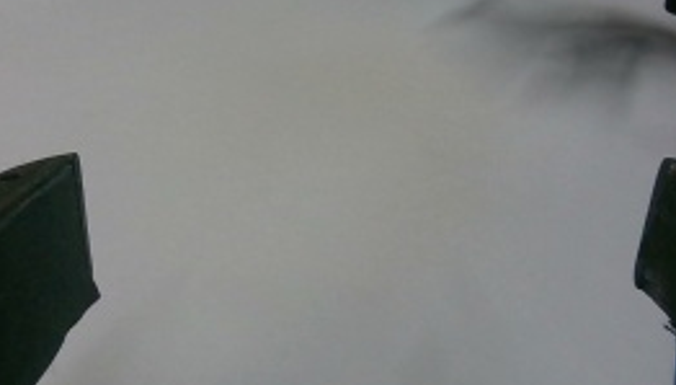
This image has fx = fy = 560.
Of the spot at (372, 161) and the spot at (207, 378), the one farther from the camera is the spot at (372, 161).
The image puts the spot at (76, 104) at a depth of 0.269 m.
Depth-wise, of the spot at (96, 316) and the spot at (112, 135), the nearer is the spot at (96, 316).
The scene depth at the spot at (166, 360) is 0.174 m.
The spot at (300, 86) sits 0.310 m from the camera.
